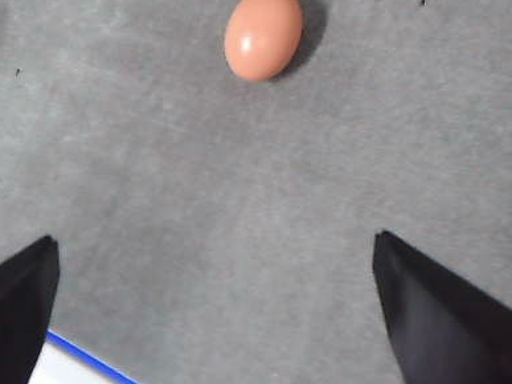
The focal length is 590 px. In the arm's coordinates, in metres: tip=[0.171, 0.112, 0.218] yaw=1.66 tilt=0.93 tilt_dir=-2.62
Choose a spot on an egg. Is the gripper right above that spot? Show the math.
Egg: pixel (265, 24)
Going straight down, the gripper lands at: (421, 334)
Error right in the picture ≈ -0.053 m
Error up in the picture ≈ 0.160 m
Picture right, in the arm's axes = (cos(yaw), sin(yaw)) = (cos(1.66), sin(1.66)) = (-0.089, 0.996)
Picture up, in the arm's axes = (-sin(yaw), cos(yaw)) = (-0.996, -0.089)
Move = error right · picture right + error up · picture up = -0.053 · (-0.089, 0.996) + 0.160 · (-0.996, -0.089) = (-0.155, -0.067) m
Goal = tip + move = (0.171, 0.112) + (-0.155, -0.067) = (0.016, 0.045) m
Length of the move = √((-0.155)² + (-0.067)²) = 0.169 m
Lined up (within 0.02 m)? 0.169 ≥ 0.02, so no
